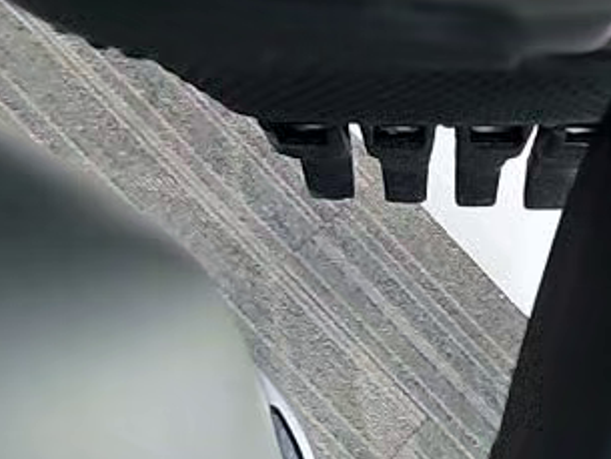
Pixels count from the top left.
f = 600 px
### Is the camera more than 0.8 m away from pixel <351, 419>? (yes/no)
no

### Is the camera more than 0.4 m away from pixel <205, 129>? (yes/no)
yes

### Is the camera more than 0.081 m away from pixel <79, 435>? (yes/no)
yes

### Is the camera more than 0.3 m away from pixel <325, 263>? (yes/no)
yes

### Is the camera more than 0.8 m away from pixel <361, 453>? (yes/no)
no

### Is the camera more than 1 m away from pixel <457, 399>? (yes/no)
no

